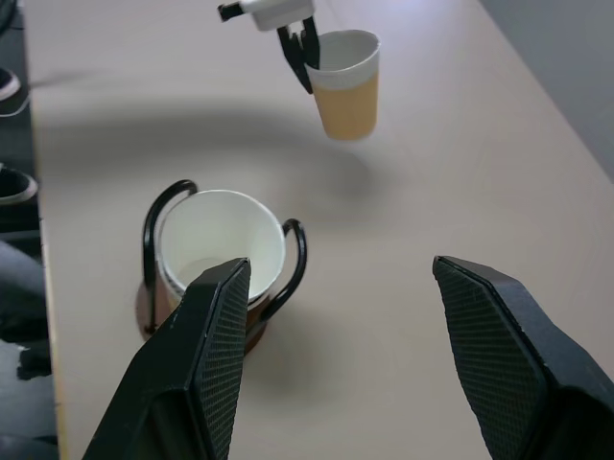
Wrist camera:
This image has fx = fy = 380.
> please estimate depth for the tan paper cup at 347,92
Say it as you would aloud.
three hundred forty millimetres
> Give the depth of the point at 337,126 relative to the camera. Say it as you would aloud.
three hundred seventy-five millimetres
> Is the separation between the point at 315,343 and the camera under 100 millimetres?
no
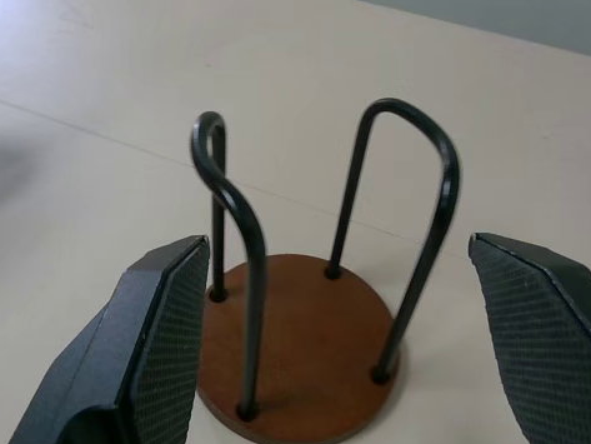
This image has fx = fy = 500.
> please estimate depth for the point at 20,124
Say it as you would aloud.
three hundred sixty-six millimetres
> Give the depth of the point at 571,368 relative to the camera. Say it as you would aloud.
seventy millimetres
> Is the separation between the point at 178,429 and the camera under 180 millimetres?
yes
